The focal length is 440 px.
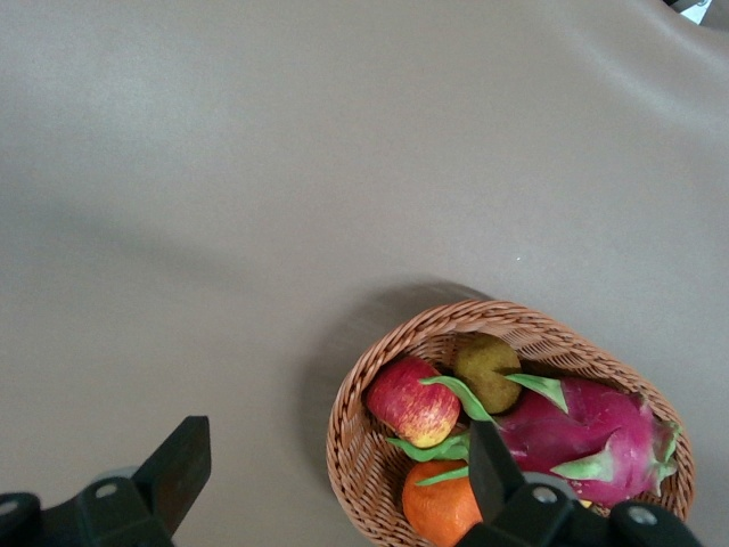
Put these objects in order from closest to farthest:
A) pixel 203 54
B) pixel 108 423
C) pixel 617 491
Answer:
pixel 617 491 < pixel 203 54 < pixel 108 423

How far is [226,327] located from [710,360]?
47.6cm

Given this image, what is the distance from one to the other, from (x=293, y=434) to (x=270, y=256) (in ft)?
0.555

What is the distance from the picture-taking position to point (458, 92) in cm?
38.1

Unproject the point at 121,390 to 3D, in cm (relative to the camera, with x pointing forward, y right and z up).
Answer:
(39.4, -22.2, -10.1)

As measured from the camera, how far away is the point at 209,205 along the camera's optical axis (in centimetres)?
37.7

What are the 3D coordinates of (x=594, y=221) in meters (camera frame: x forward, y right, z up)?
(0.409, 0.211, 0.053)

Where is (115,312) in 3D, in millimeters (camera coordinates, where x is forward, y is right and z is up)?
(383, -221, -30)

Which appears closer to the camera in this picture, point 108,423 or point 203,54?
point 203,54

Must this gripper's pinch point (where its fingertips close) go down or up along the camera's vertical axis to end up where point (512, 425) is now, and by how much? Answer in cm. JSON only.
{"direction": "down", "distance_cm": 5.6}

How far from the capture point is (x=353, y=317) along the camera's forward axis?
40.3 centimetres

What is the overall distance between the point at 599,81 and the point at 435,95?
0.150 m

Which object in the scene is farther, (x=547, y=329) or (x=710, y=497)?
(x=710, y=497)

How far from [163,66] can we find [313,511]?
1.385 feet

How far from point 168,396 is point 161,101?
0.836 feet

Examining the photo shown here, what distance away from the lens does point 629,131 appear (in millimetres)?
400

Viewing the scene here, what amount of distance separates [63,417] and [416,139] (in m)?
0.400

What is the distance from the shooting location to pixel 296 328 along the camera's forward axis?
40.0cm

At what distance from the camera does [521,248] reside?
40.7 centimetres

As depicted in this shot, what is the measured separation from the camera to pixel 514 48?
1.246 feet

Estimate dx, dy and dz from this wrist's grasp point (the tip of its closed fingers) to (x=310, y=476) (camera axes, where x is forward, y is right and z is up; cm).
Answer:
(25.9, -4.5, -12.9)

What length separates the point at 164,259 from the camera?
1.246 feet

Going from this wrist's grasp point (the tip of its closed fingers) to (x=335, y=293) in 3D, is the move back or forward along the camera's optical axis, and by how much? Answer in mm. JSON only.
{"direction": "forward", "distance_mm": 234}

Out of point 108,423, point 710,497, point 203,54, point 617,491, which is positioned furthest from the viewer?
point 710,497

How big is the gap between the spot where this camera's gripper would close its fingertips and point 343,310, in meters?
0.240

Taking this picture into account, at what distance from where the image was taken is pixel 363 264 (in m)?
0.397

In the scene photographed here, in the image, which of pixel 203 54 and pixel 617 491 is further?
pixel 203 54
